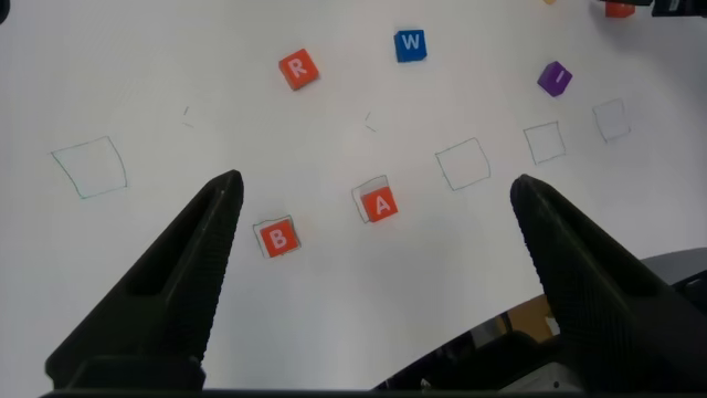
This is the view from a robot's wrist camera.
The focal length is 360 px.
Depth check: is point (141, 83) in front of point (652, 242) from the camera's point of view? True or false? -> true
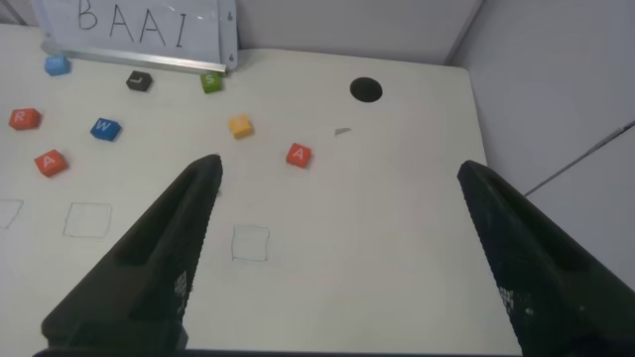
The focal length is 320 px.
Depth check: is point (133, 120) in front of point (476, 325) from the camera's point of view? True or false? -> false
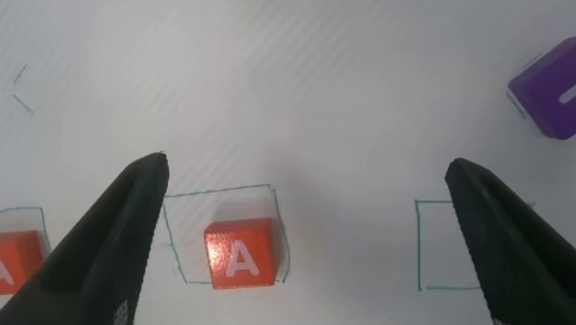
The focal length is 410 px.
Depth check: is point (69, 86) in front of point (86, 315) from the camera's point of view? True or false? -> false
